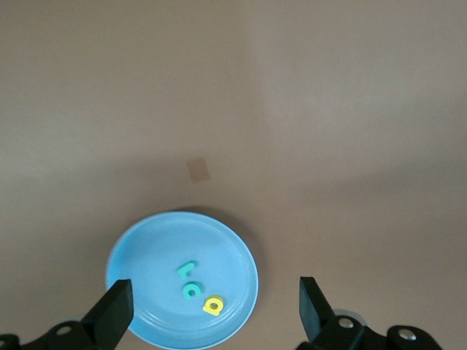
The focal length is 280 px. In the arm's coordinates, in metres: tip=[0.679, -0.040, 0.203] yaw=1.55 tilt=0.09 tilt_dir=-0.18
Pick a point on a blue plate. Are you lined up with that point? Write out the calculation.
Blue plate: at (190, 269)
Going straight down, the gripper lands at: (230, 197)
Error right in the image ≈ -0.055 m
Error up in the image ≈ -0.097 m
Image right, in the arm's axes = (cos(yaw), sin(yaw)) = (cos(1.55), sin(1.55)) = (0.021, 1.000)
Image up, in the arm's axes = (-sin(yaw), cos(yaw)) = (-1.000, 0.021)
Move = error right × image right + error up × image up = -0.055 × (0.021, 1.000) + (-0.097) × (-1.000, 0.021) = (0.096, -0.057) m
New position = tip + move = (0.679, -0.040) + (0.096, -0.057) = (0.775, -0.097) m
Distance to move = √(0.096² + (-0.057)²) = 0.112 m
Lined up (within 0.02 m)? 0.112 ≥ 0.02, so no
